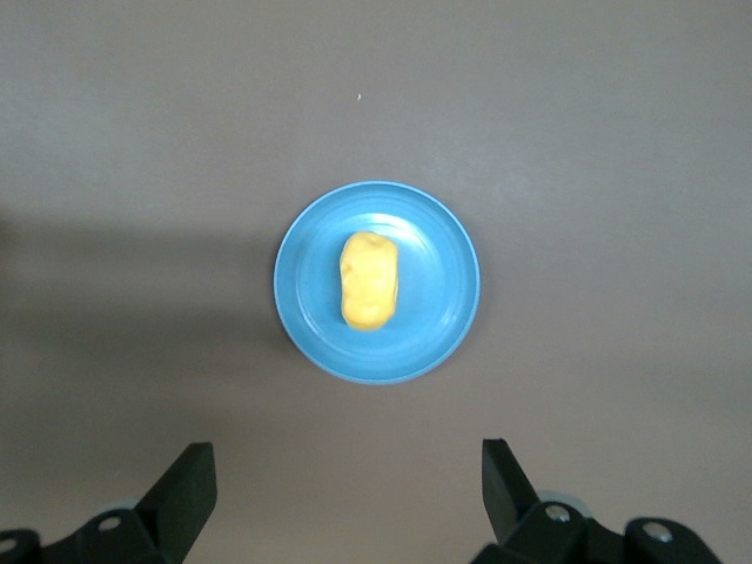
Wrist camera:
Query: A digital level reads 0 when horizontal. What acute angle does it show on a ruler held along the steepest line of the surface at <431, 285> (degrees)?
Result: 5°
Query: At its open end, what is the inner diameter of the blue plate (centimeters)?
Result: 18.6 cm
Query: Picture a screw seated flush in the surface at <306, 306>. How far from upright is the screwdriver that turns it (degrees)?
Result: 18°
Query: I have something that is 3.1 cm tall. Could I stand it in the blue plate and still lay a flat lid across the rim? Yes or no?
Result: no
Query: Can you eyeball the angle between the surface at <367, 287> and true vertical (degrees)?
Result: 87°
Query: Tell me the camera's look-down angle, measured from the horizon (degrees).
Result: 81°
